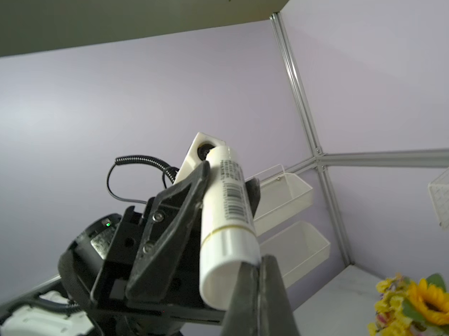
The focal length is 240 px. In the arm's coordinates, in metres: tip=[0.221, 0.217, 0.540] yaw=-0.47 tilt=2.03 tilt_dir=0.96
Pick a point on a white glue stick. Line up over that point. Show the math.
White glue stick: pixel (230, 247)
Where the gripper would land: (257, 270)
Gap right in the image ≈ -0.007 m
Gap up in the image ≈ -0.004 m
Image right, in the arm's axes = (cos(yaw), sin(yaw)) = (cos(-0.47), sin(-0.47)) = (0.892, -0.453)
Image up, in the arm's axes = (-sin(yaw), cos(yaw)) = (0.453, 0.892)
Move = gap right * image right + gap up * image up = -0.007 * (0.892, -0.453) + (-0.004) * (0.453, 0.892) = (-0.008, 0.000) m
New position = tip + move = (0.221, 0.217) + (-0.008, 0.000) = (0.213, 0.217) m
Distance to move = sqrt((-0.008)^2 + 0.000^2) = 0.008 m
Lined up to begin with (within 0.02 m)? 0.008 < 0.02, so yes
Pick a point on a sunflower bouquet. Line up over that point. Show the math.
Sunflower bouquet: pixel (419, 315)
Where the gripper would land: (257, 270)
Gap right in the image ≈ 0.168 m
Gap up in the image ≈ 0.250 m (as if seen from straight overhead; perspective puts the point's pixel below the landing spot)
Image right, in the arm's axes = (cos(yaw), sin(yaw)) = (cos(-0.47), sin(-0.47)) = (0.892, -0.453)
Image up, in the arm's axes = (-sin(yaw), cos(yaw)) = (0.453, 0.892)
Move = gap right * image right + gap up * image up = 0.168 * (0.892, -0.453) + 0.250 * (0.453, 0.892) = (0.263, 0.147) m
New position = tip + move = (0.221, 0.217) + (0.263, 0.147) = (0.484, 0.364) m
Distance to move = sqrt(0.263^2 + 0.147^2) = 0.301 m
Lined up to begin with (within 0.02 m)? 0.301 >= 0.02, so no
